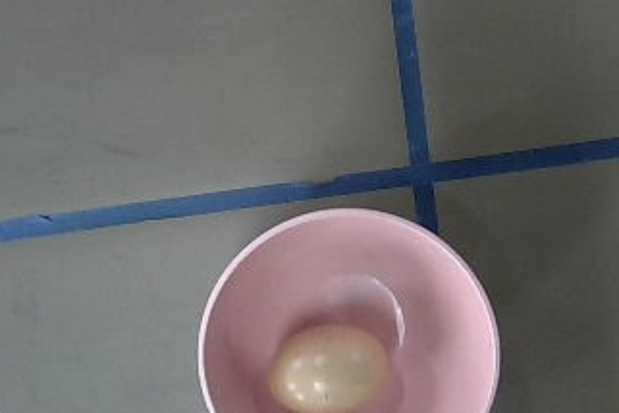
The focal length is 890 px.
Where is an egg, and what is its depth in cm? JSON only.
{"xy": [332, 367], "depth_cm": 41.8}
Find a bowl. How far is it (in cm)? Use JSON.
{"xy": [361, 269], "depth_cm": 43.7}
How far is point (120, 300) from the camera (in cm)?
45.5
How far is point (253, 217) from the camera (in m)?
0.445
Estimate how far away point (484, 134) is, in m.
0.434
